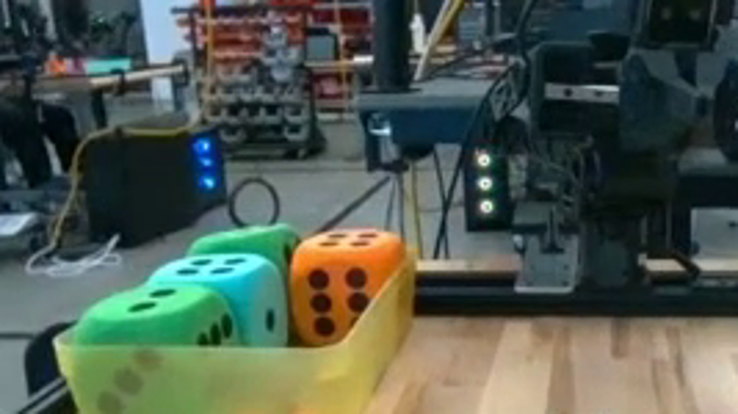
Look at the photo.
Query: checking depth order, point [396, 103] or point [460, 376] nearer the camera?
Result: Point [460, 376] sits closer.
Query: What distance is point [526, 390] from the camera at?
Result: The depth is 59.6 centimetres.
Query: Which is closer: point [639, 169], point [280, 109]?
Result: Should be point [639, 169].
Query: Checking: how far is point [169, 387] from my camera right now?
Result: Its depth is about 55.0 centimetres.
